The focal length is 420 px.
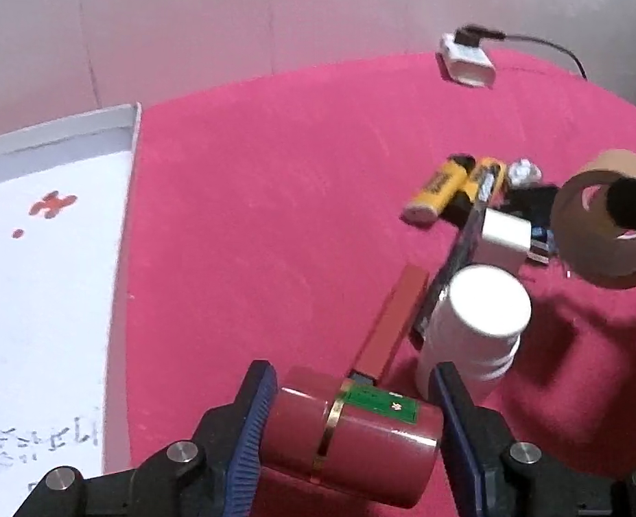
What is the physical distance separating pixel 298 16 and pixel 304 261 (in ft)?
1.054

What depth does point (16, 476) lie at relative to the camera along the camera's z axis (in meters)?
0.132

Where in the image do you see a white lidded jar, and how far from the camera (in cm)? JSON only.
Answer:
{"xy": [476, 328], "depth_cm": 13.0}

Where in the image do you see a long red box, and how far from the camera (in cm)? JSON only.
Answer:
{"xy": [394, 324], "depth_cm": 18.2}

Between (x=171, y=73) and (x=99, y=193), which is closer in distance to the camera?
(x=99, y=193)

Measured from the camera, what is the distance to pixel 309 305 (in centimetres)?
20.9

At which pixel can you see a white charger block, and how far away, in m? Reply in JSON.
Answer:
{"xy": [504, 235], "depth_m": 0.211}

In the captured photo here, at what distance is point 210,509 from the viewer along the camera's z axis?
64mm

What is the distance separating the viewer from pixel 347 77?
17.18 inches

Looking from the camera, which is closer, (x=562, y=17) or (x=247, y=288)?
(x=247, y=288)

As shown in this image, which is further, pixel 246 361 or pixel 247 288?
pixel 247 288

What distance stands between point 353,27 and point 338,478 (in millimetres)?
489

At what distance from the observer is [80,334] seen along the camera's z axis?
190mm

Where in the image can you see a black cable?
[486, 33]

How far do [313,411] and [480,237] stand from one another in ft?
0.516

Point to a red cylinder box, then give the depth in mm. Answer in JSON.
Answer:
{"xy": [352, 441], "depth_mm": 88}

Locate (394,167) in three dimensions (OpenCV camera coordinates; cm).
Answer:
(5.6, -6.7, 30.2)

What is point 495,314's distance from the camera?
0.134 m

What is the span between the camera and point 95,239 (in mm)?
243

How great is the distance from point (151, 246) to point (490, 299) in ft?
0.625

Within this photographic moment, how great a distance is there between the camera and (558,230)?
0.154m

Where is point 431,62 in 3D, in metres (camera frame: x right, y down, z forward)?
(0.141, -0.253, 0.488)

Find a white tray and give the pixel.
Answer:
[120, 207]
